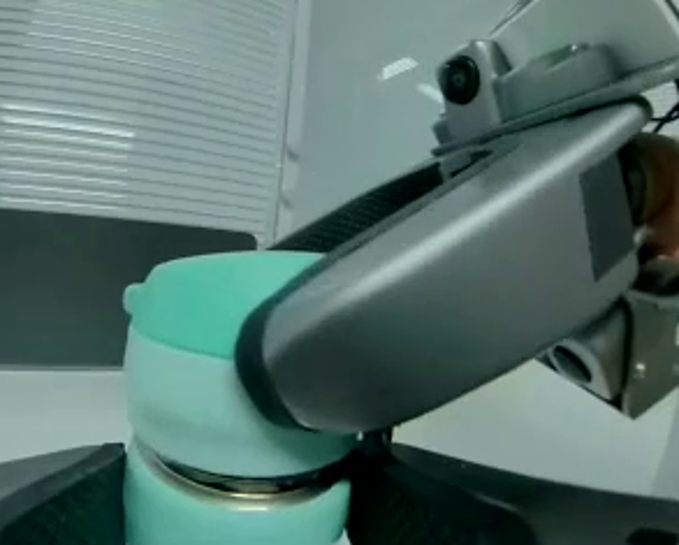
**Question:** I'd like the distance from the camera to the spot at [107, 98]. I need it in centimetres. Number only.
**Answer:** 44.8

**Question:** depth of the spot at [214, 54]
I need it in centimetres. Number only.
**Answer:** 55.1

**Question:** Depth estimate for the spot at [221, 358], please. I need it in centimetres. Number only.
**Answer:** 6.0

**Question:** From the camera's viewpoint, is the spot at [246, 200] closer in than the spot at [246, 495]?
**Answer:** no

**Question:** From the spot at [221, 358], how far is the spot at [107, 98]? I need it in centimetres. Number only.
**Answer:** 59.8

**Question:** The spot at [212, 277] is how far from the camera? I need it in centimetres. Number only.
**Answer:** 6.1

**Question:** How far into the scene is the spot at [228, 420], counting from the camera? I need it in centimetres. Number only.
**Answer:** 6.1

